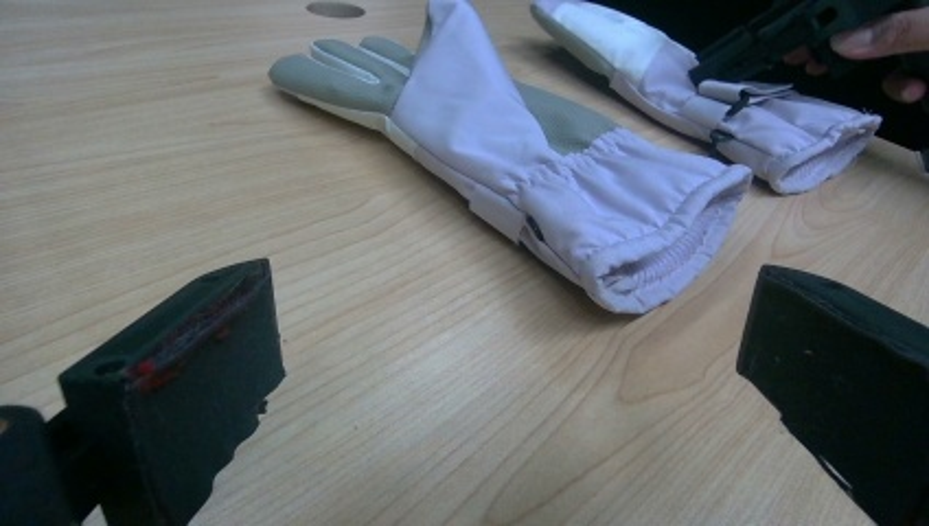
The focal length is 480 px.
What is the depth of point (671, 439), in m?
0.142
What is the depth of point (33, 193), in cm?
18.3
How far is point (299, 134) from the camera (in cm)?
24.5
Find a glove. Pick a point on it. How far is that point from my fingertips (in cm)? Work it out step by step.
Where the fingertips would meet: at (505, 294), depth ≈ 11.4 cm
Glove: at (787, 134), depth ≈ 26.4 cm
Forward = object depth − fingertip depth = 26.4 − 11.4 = 15.0 cm
Right of the fingertips ≈ 17.1 cm
Down from the fingertips ≈ -8.0 cm
Straight-line distance = √(forward² + right² + down²) = √(15.0² + 17.1² + (-8.0)²) = 24.1 cm
